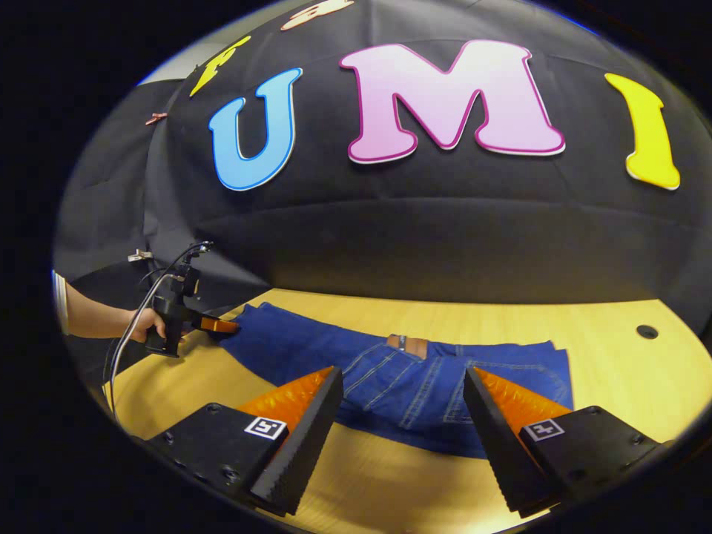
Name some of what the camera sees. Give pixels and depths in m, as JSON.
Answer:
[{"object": "jeans", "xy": [409, 386], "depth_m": 0.251}]

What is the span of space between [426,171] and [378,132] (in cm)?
12.0

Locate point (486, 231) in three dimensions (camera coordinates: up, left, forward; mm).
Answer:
(77, -241, 392)

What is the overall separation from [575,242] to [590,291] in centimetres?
15.2

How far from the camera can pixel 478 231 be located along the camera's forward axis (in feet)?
1.313

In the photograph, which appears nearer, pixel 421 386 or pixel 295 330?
pixel 421 386

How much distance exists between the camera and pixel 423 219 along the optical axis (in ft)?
1.418

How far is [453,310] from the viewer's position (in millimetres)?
485

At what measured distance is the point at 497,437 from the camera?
0.199 ft

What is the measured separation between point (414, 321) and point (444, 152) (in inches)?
14.96

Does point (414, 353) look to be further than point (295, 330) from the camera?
No

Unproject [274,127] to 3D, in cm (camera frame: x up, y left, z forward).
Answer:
(34.7, 19.8, 42.2)

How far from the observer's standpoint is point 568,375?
0.190m

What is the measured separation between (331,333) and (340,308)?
17.2cm

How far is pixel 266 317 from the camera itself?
49.5cm

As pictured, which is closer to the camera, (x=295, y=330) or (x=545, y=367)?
(x=545, y=367)

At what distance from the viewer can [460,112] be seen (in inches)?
11.45

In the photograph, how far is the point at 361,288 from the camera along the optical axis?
59.7cm
